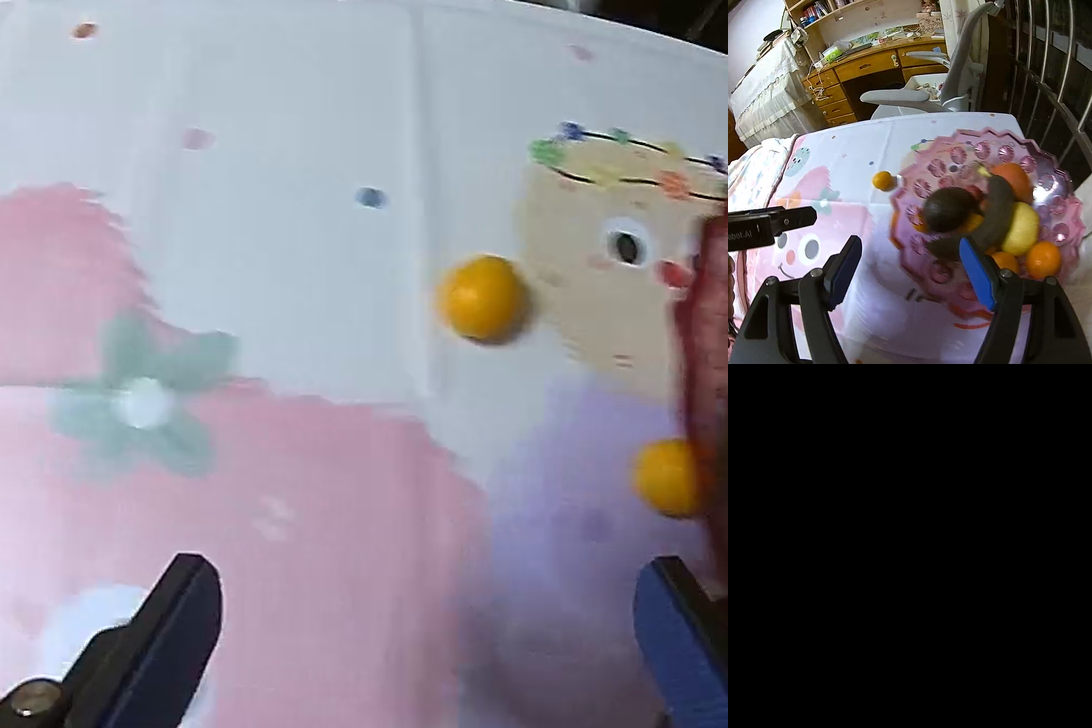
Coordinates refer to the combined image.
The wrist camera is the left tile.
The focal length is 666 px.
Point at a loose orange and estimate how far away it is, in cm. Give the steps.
Pixel: (481, 298)
Opposite edges: (445, 324), (525, 281)
Size in pixels = √((525 − 445)² + (324 − 281)²) = 91 px
Real size ≈ 3.8 cm
Distance = focal length × real size / size in pixels = 666 × 3.8 / 91 = 27.8 cm
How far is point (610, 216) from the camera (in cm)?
32.1
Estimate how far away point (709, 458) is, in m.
0.212
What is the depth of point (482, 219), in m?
0.304
